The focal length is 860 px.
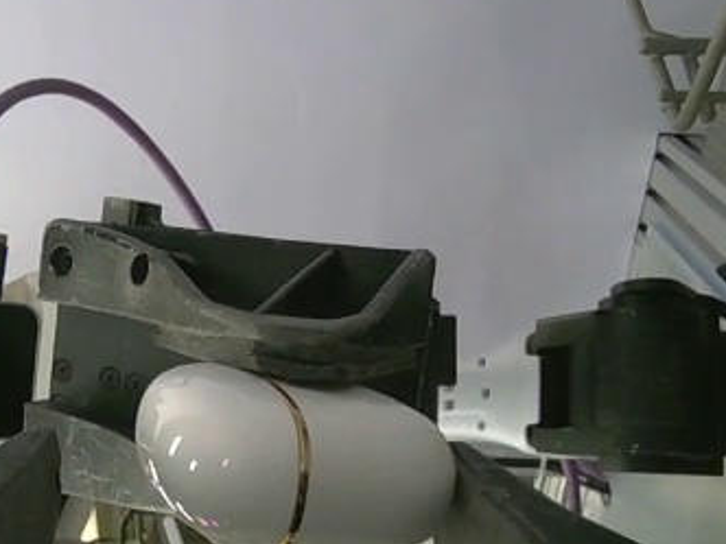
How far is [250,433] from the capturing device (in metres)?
0.118

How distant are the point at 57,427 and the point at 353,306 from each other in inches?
3.31

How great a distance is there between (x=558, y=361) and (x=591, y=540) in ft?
1.105

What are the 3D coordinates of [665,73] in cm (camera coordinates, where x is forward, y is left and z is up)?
(27.6, -9.0, 5.9)

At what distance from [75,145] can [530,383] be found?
0.428m

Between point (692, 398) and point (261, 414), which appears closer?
point (261, 414)

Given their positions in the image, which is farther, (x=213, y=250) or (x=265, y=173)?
(x=265, y=173)

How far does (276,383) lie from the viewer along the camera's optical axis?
0.129m

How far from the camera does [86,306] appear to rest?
21.0 cm

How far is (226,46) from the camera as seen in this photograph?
652mm

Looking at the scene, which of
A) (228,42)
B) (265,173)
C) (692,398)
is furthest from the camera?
(265,173)

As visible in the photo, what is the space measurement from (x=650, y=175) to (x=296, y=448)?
0.648 m

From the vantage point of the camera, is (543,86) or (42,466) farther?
(543,86)

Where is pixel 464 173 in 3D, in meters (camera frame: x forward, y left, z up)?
(0.708, -0.079, 0.077)

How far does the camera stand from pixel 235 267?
0.683 ft

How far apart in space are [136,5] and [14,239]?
0.225m

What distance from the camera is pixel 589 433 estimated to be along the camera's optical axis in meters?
0.401

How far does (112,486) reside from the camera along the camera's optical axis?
196 mm

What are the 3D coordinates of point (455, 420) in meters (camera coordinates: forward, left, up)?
(0.471, -0.050, -0.081)

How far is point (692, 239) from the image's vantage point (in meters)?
0.639

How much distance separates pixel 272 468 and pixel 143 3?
1.919ft

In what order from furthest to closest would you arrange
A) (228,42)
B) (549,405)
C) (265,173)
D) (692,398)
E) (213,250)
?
(265,173) > (228,42) > (549,405) > (692,398) > (213,250)

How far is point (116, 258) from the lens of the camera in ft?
0.659
